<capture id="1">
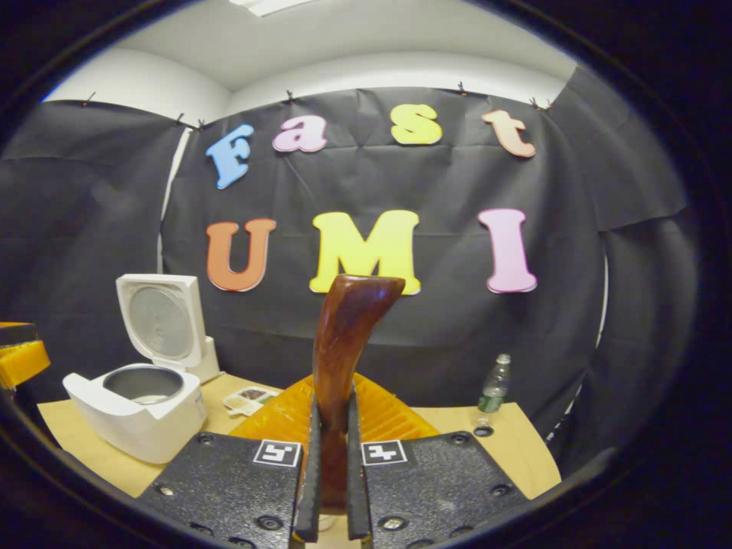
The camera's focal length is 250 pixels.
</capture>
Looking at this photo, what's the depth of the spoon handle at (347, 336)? 0.094 metres
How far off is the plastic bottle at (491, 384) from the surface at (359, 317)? 0.567 metres
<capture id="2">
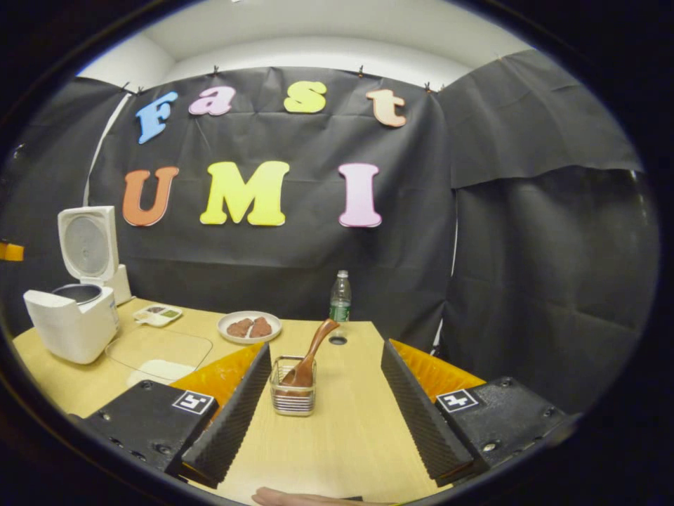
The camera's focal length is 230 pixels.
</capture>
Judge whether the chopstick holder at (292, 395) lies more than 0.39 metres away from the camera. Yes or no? no
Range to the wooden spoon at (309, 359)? 0.345 metres
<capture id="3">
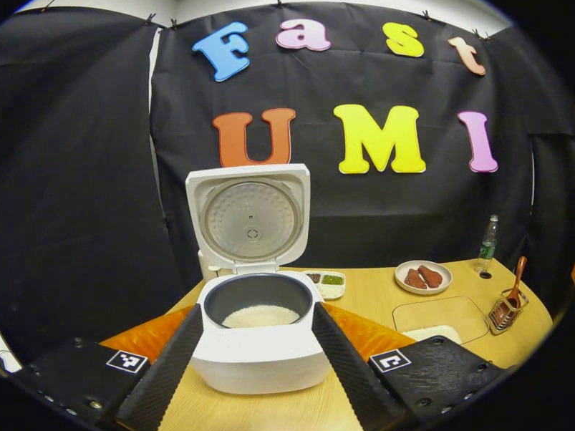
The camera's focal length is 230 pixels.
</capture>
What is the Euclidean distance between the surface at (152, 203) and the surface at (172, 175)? 0.159 metres
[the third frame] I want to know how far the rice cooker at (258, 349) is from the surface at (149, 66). 1.195 metres
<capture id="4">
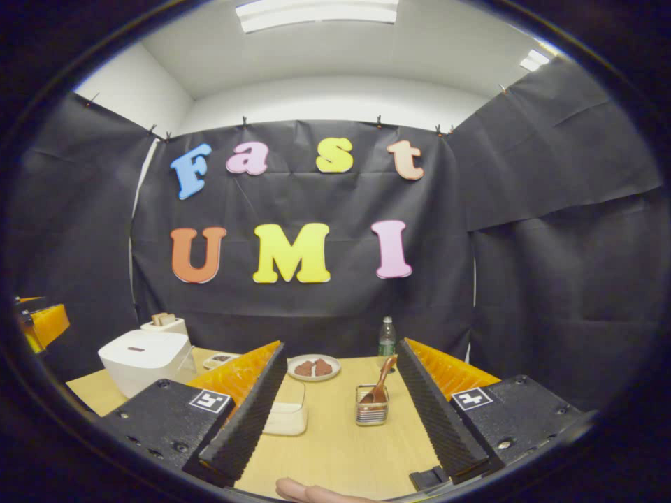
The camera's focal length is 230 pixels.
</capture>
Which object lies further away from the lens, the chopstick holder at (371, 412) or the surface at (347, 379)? the surface at (347, 379)
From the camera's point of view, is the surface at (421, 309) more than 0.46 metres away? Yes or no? yes
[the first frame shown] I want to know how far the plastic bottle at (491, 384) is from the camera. 0.475 metres
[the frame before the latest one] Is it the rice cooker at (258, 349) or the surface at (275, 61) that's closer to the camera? the rice cooker at (258, 349)
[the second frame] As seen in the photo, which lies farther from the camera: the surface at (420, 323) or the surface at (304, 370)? the surface at (420, 323)
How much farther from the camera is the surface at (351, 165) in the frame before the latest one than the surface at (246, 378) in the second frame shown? 0.716 metres
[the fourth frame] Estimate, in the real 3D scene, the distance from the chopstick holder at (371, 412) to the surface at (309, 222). 0.926 metres
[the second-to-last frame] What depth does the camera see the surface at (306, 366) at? 0.229 metres
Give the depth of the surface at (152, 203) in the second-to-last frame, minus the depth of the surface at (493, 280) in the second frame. 0.144 metres
